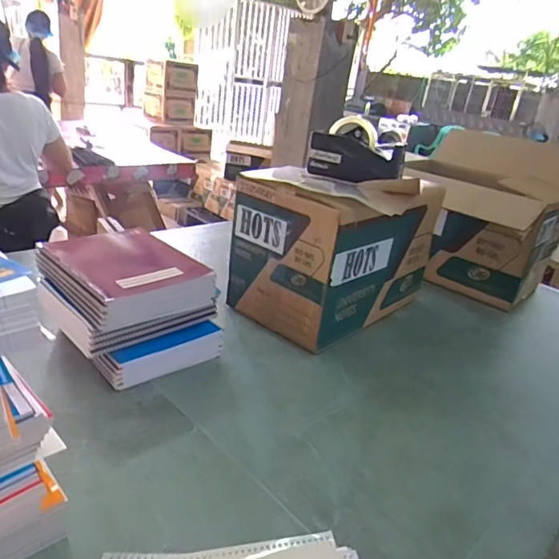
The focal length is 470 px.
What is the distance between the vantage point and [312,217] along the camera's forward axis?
0.864 metres

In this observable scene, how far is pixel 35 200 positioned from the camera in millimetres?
1688

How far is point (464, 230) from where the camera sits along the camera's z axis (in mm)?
1225

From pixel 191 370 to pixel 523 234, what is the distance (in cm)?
79.2

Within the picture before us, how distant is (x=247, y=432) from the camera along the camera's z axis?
0.711m

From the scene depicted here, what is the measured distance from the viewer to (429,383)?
884 millimetres

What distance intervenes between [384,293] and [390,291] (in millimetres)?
33

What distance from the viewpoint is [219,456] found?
26.14 inches

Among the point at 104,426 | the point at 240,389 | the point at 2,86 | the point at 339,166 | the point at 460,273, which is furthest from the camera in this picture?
the point at 2,86

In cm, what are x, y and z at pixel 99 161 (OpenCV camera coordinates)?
(-87.9, -57.8, 231.9)

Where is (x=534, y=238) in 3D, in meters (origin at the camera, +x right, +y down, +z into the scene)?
(0.597, -0.096, 1.109)

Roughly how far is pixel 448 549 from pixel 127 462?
420 mm

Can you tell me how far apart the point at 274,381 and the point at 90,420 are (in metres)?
0.301

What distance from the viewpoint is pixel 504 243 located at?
3.834ft

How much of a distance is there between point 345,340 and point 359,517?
42.6cm

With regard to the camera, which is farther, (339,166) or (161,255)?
(339,166)

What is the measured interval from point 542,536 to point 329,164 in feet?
2.449

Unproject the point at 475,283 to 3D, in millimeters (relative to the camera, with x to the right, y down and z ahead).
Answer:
(522, 12, 1263)

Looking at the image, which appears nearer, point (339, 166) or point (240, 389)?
point (240, 389)

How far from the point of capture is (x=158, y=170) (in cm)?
247.1

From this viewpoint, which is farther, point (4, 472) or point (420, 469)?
point (420, 469)

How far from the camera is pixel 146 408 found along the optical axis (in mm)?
729

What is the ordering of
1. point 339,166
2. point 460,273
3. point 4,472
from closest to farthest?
point 4,472 < point 339,166 < point 460,273
